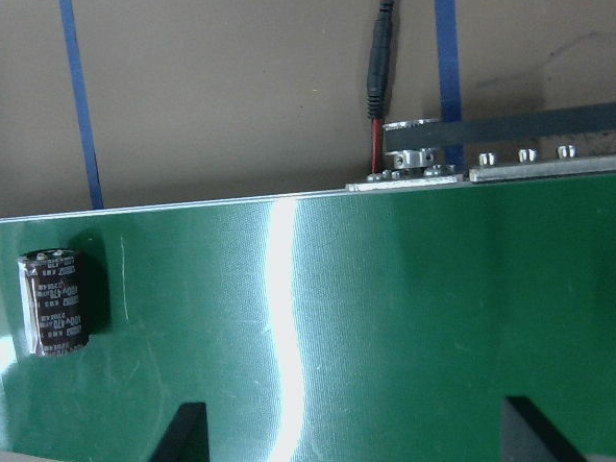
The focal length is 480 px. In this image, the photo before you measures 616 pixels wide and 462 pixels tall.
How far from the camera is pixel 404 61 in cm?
25.2

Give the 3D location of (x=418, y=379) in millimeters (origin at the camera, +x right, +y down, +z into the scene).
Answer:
(48, 65, 210)

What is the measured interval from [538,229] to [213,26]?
0.22 m

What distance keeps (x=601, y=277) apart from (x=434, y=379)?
78 millimetres

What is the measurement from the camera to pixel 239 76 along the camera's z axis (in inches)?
11.29

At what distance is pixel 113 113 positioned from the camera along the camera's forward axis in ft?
1.06

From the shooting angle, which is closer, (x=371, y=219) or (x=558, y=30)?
(x=371, y=219)

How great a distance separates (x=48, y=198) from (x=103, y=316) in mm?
136

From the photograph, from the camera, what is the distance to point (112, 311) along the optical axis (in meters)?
0.27

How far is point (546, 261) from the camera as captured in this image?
18.2 centimetres

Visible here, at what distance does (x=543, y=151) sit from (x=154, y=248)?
189mm

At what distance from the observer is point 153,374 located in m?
0.27

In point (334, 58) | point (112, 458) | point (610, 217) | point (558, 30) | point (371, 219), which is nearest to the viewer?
point (610, 217)

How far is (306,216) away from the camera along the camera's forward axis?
215 mm

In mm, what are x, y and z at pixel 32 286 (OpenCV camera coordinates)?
(-141, 28, 250)

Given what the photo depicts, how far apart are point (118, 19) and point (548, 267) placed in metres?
0.29

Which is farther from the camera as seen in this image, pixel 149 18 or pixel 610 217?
pixel 149 18

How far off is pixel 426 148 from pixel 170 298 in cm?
14.9

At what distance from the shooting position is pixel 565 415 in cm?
19.0

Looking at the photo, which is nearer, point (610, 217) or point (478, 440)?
point (610, 217)

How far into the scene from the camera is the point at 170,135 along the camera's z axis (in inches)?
12.21

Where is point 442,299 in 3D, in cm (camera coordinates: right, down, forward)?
(5.6, 2.9, 20.0)

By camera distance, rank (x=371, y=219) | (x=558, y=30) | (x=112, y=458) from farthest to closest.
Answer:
(x=112, y=458)
(x=558, y=30)
(x=371, y=219)
